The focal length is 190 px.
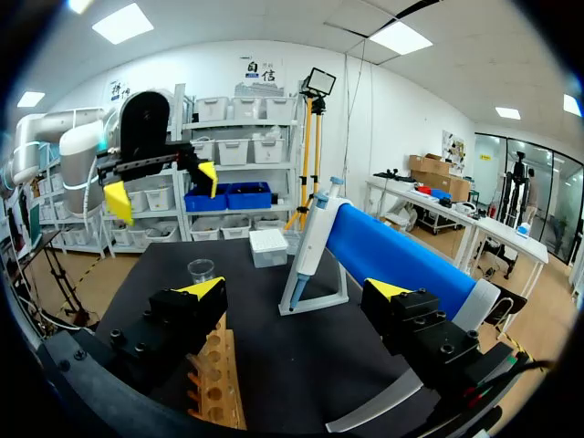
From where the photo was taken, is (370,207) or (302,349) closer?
(302,349)

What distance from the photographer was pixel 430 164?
2.55 meters

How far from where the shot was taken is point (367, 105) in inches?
92.66

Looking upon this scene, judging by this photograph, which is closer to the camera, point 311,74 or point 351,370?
point 351,370

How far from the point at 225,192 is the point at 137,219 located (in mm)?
1247

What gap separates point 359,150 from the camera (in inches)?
99.87

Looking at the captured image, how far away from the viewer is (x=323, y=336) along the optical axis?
1.070 feet

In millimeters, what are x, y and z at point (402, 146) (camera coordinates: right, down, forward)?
(1788, -1123, 2732)

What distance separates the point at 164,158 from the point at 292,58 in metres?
2.56

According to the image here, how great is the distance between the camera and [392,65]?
2.03 metres

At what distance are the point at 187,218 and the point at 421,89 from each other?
4256mm

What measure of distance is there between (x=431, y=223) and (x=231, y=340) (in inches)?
127.74

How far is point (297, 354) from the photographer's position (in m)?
0.28

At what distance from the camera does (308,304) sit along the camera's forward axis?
40.0 cm

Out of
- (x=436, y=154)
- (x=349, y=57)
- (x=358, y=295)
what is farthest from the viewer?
(x=436, y=154)

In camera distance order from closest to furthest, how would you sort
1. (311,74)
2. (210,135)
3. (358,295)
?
(358,295) < (311,74) < (210,135)

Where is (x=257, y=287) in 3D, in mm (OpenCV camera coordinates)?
(-100, 194, 469)

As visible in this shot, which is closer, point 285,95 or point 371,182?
point 285,95

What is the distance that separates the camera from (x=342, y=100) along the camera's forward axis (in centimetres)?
224.7

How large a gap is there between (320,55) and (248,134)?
1539 mm

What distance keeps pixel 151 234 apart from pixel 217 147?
1.15m

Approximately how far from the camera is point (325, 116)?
2.26 metres

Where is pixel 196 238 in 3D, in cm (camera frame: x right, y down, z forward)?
(-100.6, 25.4, 175.7)
